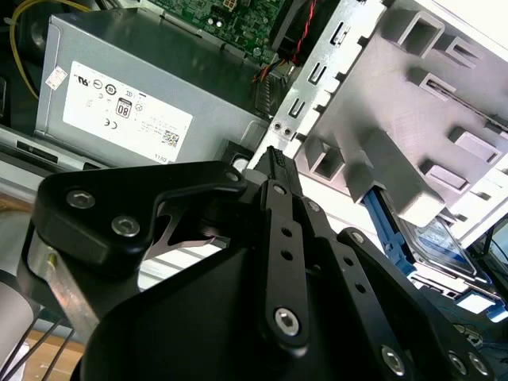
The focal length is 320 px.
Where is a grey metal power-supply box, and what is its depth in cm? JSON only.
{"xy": [138, 91], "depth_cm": 19.4}
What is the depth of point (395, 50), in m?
0.314
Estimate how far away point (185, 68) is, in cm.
20.9
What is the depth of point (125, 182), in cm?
8.7
